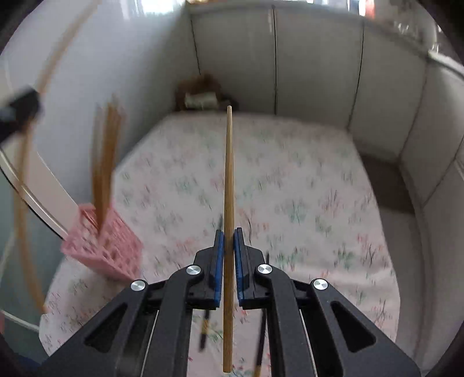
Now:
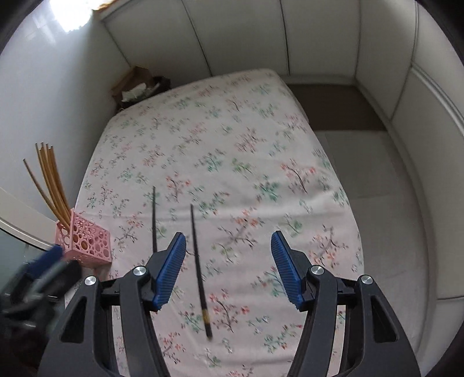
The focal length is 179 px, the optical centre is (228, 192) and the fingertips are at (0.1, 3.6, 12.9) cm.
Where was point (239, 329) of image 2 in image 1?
out of view
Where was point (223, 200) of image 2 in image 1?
[303, 257]
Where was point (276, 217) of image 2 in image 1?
[348, 285]
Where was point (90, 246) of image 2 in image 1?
[119, 258]
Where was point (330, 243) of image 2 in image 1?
[382, 313]
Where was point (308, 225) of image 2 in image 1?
[370, 296]
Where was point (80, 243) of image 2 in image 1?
[110, 252]
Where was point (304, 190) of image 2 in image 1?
[371, 265]
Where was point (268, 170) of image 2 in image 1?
[346, 238]
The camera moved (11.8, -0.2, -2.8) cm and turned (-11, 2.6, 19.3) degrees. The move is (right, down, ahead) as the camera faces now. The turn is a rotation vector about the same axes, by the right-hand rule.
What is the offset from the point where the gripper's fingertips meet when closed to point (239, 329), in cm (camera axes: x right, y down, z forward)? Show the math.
Same point in image 1: out of view, so can't triangulate
Depth ~ 17.5 cm
Right of the camera ~ 1.3 cm
Down from the camera ~ 17.0 cm
Offset = (right, down, depth) - fingertips = (1.3, 17.0, 17.5) - (0.1, 3.6, 12.9) = (1.2, 13.4, 4.6) cm
Would the fingertips close on that exact spot? no
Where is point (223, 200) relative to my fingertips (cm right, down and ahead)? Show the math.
Same point in image 1: (303, 257)
Lens distortion: too large to triangulate
Depth ~ 26.5 cm
Right of the camera = (x - centre x) * depth / focal length = (223 - 228) * 26.5 / 179 = -0.7 cm
Down from the camera = (y - centre y) * depth / focal length = (200 - 192) * 26.5 / 179 = 1.2 cm
Offset = (right, down, depth) - fingertips = (-0.7, 1.2, 26.5) - (0.1, 3.6, 12.9) = (-0.8, -2.4, 13.6) cm
Would the fingertips close on that exact spot? no
